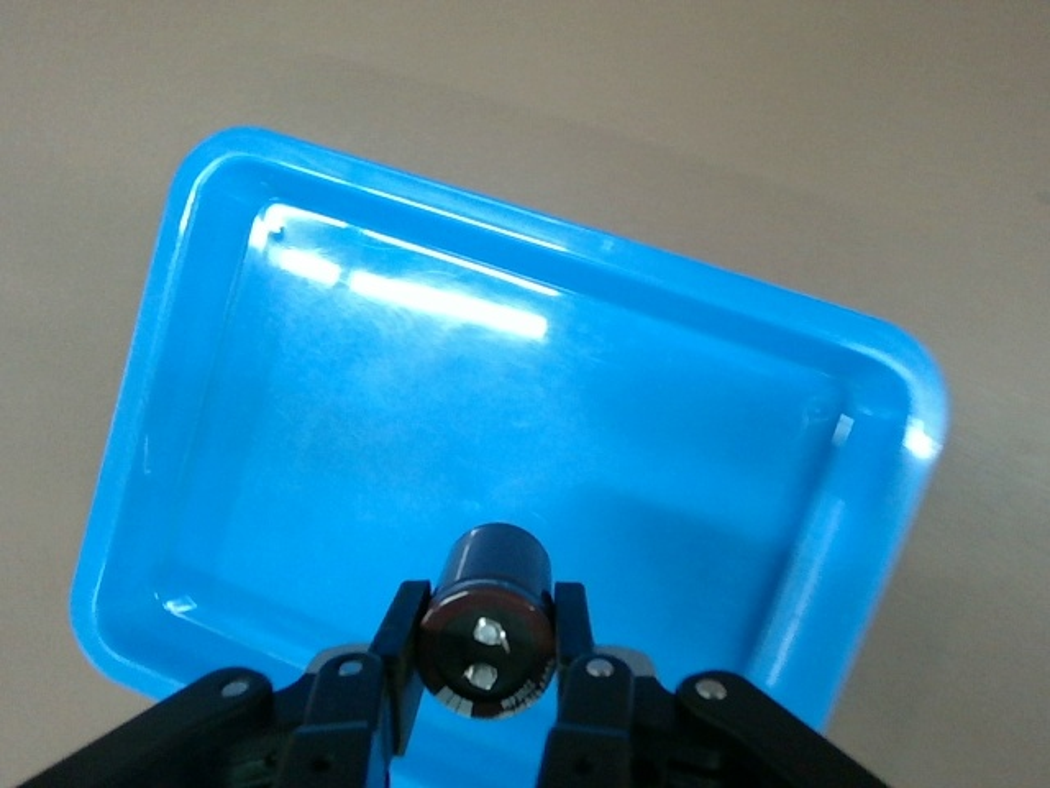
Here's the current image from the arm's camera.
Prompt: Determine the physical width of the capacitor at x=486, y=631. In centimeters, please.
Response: 2.7 cm

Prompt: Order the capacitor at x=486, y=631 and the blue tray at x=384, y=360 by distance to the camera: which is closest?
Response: the capacitor

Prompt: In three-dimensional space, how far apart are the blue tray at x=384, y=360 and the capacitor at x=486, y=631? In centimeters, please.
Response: 18.5 cm

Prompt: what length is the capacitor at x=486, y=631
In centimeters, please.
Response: 4.6 cm

